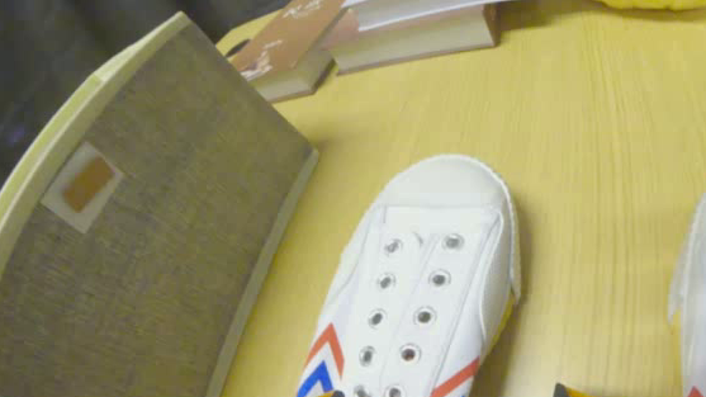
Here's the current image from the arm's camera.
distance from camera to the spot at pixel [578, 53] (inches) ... 11.3
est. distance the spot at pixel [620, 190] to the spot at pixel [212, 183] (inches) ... 9.9
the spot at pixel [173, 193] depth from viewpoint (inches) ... 9.4
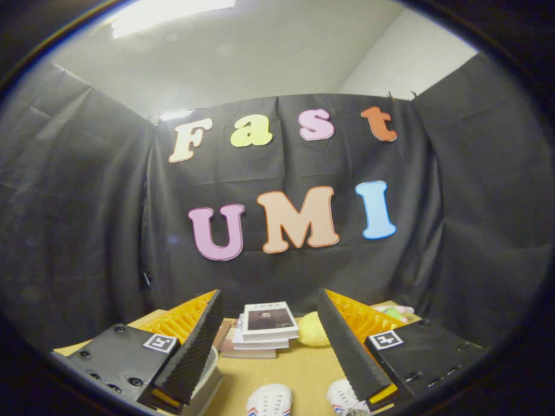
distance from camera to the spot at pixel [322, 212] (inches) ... 37.1
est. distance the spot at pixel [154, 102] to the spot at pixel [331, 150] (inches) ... 113.0
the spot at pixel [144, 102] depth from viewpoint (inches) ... 81.3
